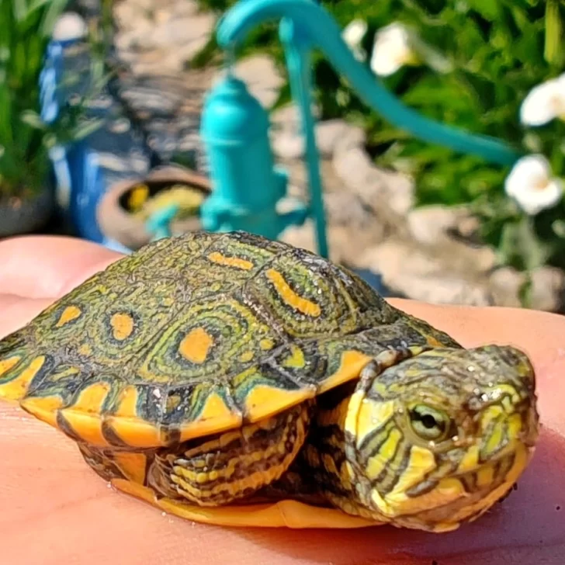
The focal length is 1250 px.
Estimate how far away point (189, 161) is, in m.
2.141
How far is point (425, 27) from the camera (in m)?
1.776
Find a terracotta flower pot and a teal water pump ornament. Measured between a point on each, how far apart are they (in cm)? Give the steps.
Terracotta flower pot: pixel (135, 224), depth ≈ 182.2 cm
Teal water pump ornament: pixel (242, 165), depth ≈ 151.7 cm
Offset in the image plane ≈ 17.5 cm
Depth offset = 182.2 - 151.7 = 30.5 cm
Distance = √(offset in the image plane² + depth offset²) = √(17.5² + 30.5²) = 35.2 cm
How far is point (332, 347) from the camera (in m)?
1.029
